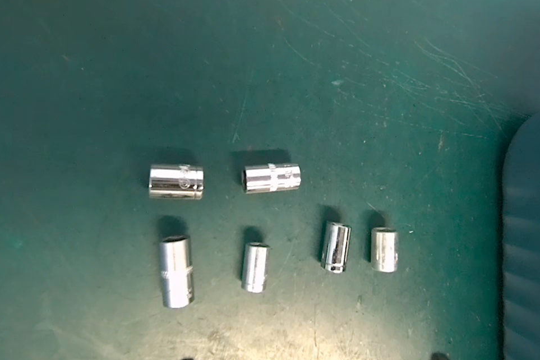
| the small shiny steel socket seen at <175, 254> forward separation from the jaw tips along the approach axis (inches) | 2 |
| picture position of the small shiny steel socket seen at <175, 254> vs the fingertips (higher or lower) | higher |
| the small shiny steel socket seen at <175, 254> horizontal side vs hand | left |
